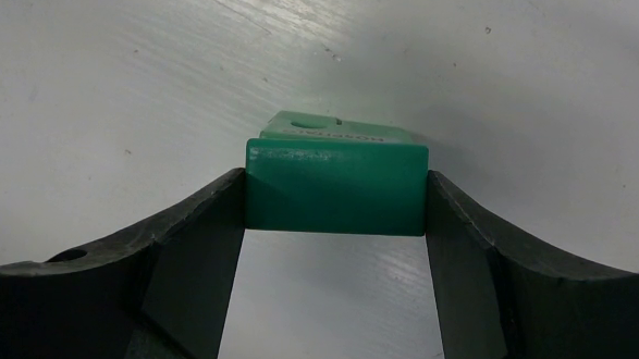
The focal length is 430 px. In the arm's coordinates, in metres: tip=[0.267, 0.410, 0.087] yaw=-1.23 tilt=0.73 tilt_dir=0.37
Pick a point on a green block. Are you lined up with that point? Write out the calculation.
Green block: at (336, 186)
Where the gripper would land, going straight down: (334, 181)
Error right in the picture ~ 0.001 m
Error up in the picture ~ 0.001 m
Picture right, in the arm's axes = (cos(yaw), sin(yaw)) = (cos(-1.23), sin(-1.23)) = (0.334, -0.942)
Picture up, in the arm's axes = (-sin(yaw), cos(yaw)) = (0.942, 0.334)
Move = error right * picture right + error up * picture up = 0.001 * (0.334, -0.942) + 0.001 * (0.942, 0.334) = (0.001, -0.001) m
Target = tip + move = (0.267, 0.410) + (0.001, -0.001) = (0.268, 0.409) m
Distance to move = sqrt(0.001**2 + (-0.001)**2) = 0.001 m
Lined up (within 0.02 m)? 0.001 < 0.02, so yes
